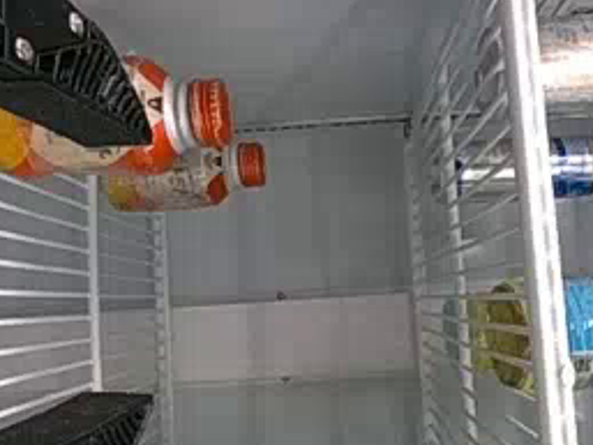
When painting this scene from back to front, would the red cap at (211, 107) be painted before the bottle at (211, 169)?
=> no
Under the convention that brightness falls off with distance from the lens in a depth image, which object shows up more dimly, the red cap at (211, 107) or the bottle at (211, 169)?
=> the bottle
